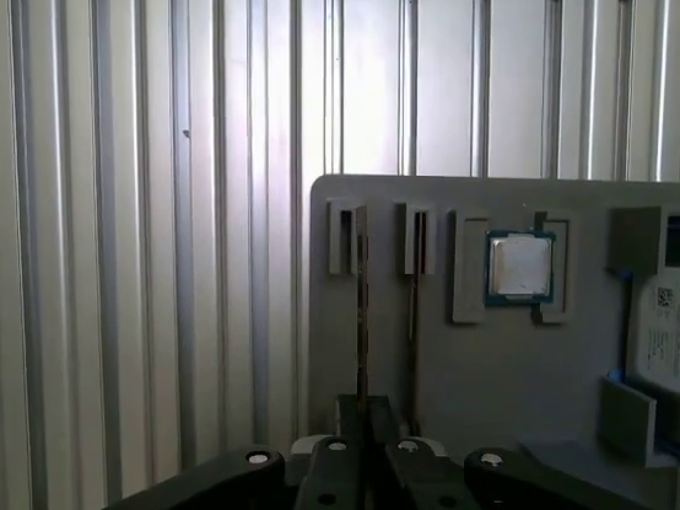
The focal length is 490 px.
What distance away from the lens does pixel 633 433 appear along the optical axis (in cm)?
23.9

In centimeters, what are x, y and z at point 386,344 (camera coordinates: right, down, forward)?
(2.4, 4.7, 25.3)

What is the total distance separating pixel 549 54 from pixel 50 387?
319 mm

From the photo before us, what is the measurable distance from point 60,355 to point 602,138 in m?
0.31

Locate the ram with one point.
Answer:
[362, 316]

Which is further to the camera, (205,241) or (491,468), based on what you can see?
(205,241)

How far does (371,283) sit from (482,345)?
0.07 meters

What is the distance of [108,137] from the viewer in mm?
247

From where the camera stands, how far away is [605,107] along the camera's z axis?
10.44 inches

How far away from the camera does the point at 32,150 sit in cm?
24.3

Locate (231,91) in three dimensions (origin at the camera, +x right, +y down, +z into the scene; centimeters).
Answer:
(-5.6, -8.4, 25.0)

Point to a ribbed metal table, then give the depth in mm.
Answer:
(119, 268), 250 mm

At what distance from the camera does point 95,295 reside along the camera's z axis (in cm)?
24.9

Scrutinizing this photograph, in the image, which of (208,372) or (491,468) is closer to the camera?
(491,468)

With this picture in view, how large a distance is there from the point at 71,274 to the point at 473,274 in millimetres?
207

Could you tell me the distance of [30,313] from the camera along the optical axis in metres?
0.25

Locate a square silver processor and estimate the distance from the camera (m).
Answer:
(519, 266), 0.246 m

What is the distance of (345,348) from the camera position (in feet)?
0.82

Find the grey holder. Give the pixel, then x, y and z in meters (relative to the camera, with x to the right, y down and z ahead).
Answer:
(486, 379), at (0.078, 0.066, 0.259)

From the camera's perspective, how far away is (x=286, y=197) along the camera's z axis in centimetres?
25.4
